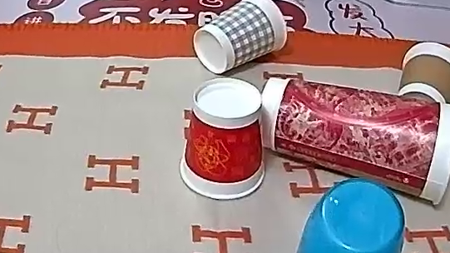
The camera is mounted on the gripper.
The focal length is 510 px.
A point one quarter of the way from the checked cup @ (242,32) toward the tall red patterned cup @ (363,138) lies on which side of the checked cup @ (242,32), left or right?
right
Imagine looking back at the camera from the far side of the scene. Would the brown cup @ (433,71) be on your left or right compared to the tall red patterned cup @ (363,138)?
left
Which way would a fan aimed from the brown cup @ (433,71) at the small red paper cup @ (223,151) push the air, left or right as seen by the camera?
left
